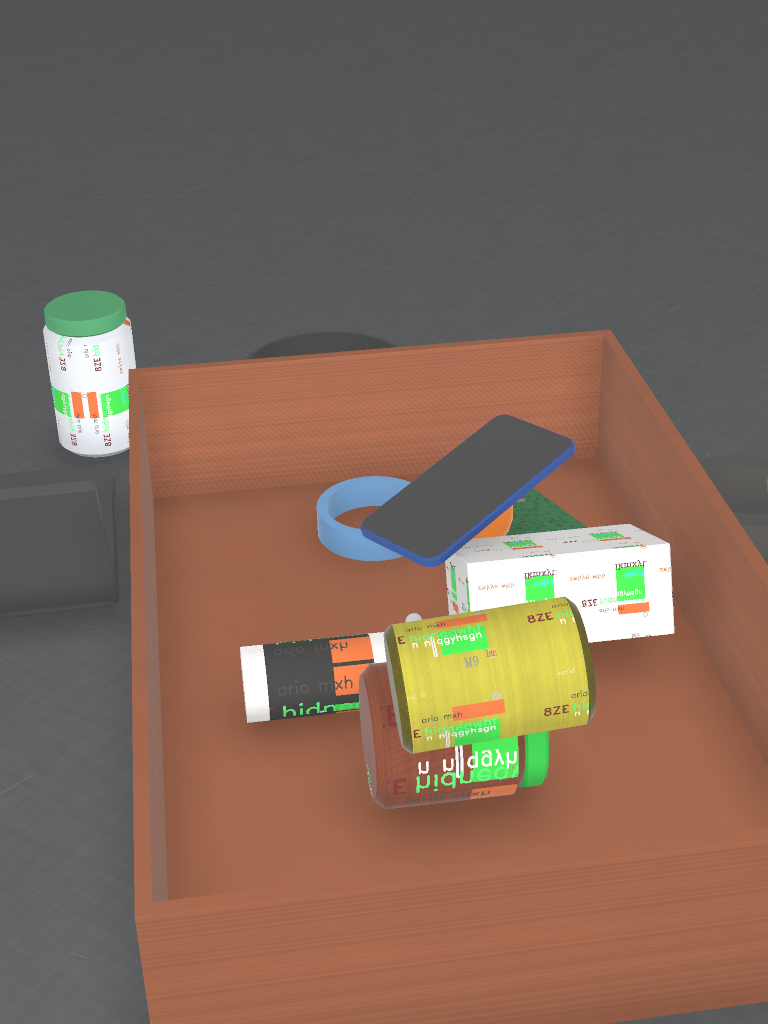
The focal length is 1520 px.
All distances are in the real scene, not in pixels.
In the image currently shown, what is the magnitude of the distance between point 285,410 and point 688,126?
3.649 ft

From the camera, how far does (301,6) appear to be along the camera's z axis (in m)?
2.798

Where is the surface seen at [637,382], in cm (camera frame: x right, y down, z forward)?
(19.8, -10.1, 118.8)

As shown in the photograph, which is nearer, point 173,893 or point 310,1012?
point 310,1012

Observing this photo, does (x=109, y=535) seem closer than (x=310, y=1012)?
No

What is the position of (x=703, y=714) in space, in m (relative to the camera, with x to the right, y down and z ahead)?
(0.215, 0.136, 1.022)

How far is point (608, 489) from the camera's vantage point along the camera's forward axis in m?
1.278

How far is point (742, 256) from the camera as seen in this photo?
1.720m

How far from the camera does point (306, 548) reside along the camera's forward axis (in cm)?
120.9

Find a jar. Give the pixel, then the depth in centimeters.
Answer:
[90, 371], 130.0 centimeters

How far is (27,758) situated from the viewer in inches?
39.44

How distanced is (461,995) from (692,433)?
2.321 feet

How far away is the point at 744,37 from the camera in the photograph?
2.544 m

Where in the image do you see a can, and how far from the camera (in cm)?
[490,674], 83.4 cm

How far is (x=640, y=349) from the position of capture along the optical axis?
4.977 feet

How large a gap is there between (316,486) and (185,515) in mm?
115

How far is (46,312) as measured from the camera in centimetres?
129.8

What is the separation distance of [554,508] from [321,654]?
265 mm

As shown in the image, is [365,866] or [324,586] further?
[324,586]
